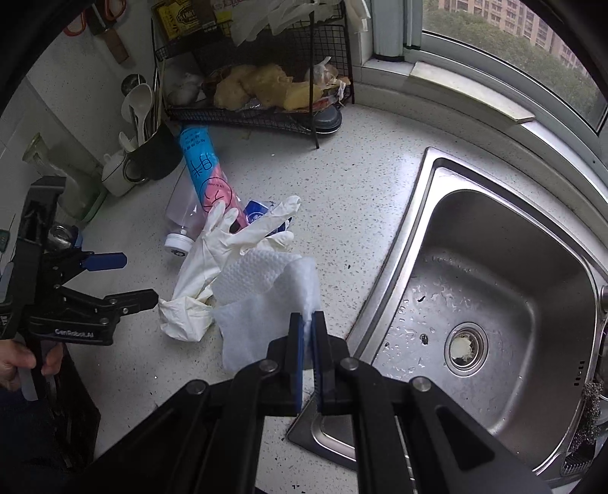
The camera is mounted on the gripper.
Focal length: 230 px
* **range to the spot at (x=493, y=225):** 11.3 inches.
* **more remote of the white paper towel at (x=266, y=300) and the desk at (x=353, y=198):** The desk.
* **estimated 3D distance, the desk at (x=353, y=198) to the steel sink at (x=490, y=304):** 15.2 inches.
